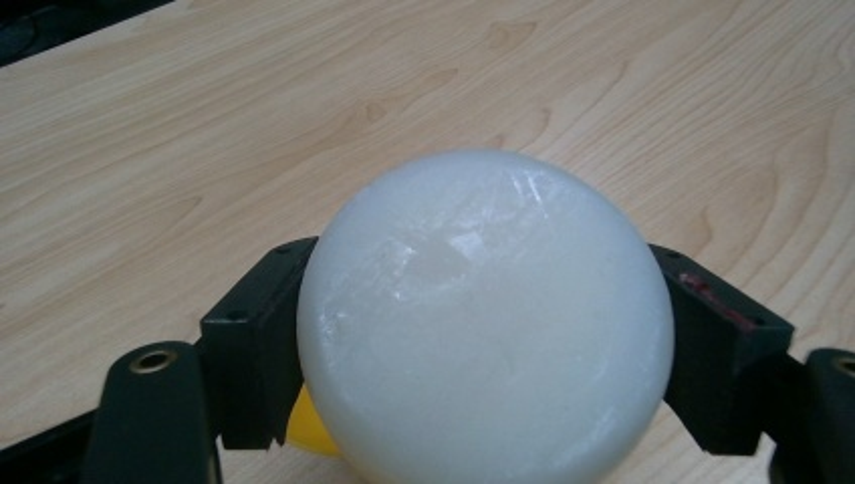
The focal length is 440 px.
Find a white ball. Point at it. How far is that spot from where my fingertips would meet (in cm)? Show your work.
Where the fingertips would meet: at (465, 271), depth ≈ 11.4 cm
White ball: at (484, 325), depth ≈ 6.8 cm
Forward = object depth - fingertip depth = 6.8 - 11.4 = -4.6 cm
Right of the fingertips ≈ -0.1 cm
Down from the fingertips ≈ 0.5 cm
Straight-line distance = √(forward² + right² + down²) = √((-4.6)² + (-0.1)² + 0.5²) = 4.6 cm
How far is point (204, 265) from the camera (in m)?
0.21
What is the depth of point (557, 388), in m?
0.07
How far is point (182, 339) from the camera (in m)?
0.19
